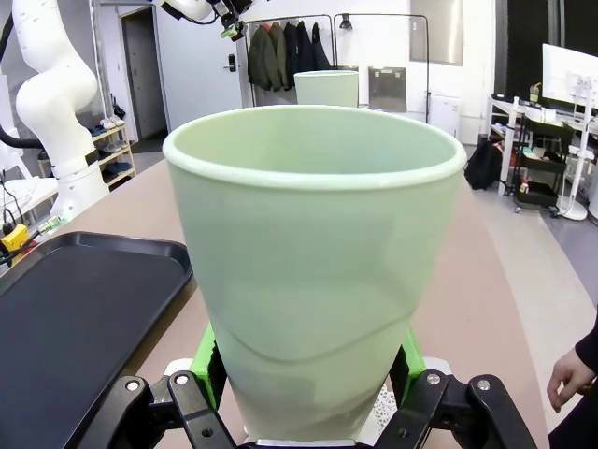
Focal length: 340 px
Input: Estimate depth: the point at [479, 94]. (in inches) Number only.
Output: 128.2
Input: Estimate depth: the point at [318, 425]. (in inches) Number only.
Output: 4.1
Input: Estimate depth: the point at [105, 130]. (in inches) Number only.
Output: 110.7
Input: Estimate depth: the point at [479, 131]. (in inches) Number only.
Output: 137.0
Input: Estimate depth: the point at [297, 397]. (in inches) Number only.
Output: 3.7
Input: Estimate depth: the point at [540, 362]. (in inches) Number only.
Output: 42.6
